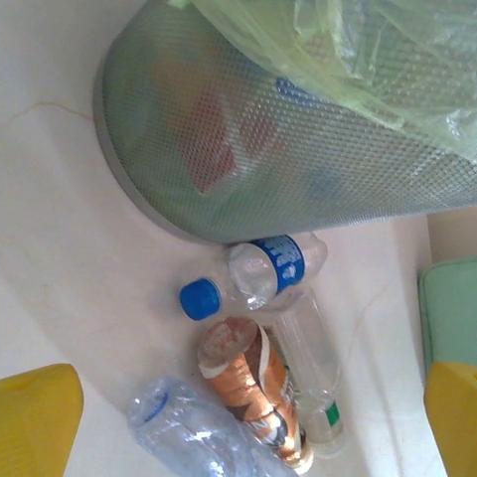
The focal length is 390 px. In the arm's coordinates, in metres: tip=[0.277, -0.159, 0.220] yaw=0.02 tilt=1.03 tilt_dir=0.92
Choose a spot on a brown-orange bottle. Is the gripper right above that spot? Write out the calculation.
Brown-orange bottle: at (250, 384)
Where the gripper would land: (5, 367)
Offset right in the picture: about 0.153 m
Offset up in the picture: about -0.015 m
Picture right, in the arm's axes = (cos(yaw), sin(yaw)) = (cos(0.02), sin(0.02)) = (1.000, 0.020)
Picture up, in the arm's axes = (-sin(yaw), cos(yaw)) = (-0.020, 1.000)
Move = offset right * picture right + offset up * picture up = 0.153 * (1.000, 0.020) + (-0.015) * (-0.020, 1.000) = (0.153, -0.012) m
Goal = tip + move = (0.277, -0.159) + (0.153, -0.012) = (0.430, -0.171) m
Distance to move = sqrt(0.153^2 + (-0.012)^2) = 0.153 m
Lined up (within 0.02 m)? 0.153 >= 0.02, so no
